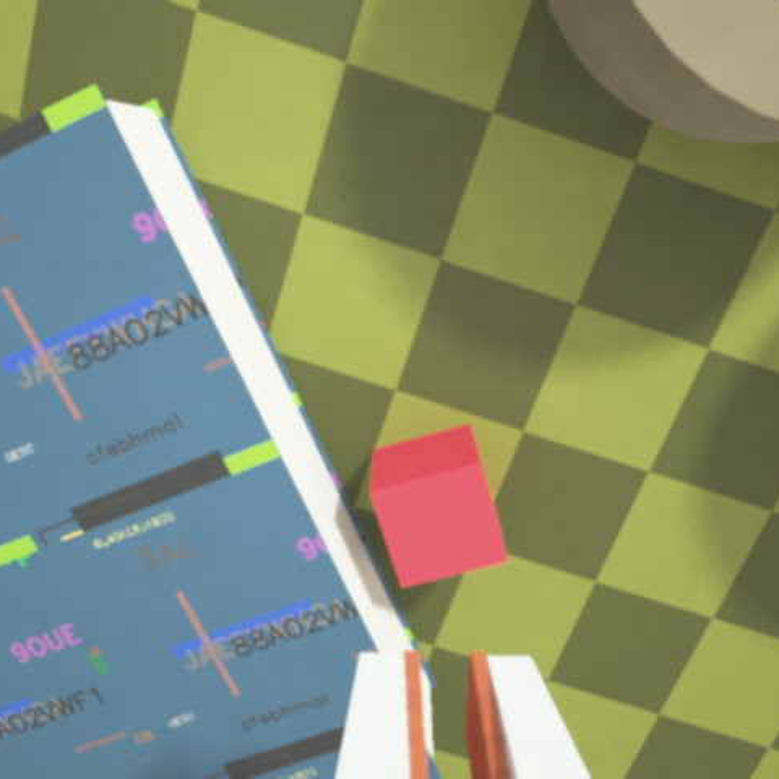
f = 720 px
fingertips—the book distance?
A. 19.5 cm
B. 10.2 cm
B. 10.2 cm
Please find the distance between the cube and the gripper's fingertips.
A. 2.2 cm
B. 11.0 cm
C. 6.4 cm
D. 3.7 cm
C. 6.4 cm
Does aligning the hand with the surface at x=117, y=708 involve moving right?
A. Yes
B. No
B. No
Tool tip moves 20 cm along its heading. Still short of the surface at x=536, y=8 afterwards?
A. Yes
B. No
B. No
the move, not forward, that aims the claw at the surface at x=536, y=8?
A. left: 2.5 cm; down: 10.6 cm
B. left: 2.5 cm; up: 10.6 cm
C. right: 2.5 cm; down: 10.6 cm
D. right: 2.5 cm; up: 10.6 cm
D. right: 2.5 cm; up: 10.6 cm
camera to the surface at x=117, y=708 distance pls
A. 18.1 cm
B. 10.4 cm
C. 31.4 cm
A. 18.1 cm
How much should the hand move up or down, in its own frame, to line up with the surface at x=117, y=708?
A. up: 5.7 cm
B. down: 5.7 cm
B. down: 5.7 cm
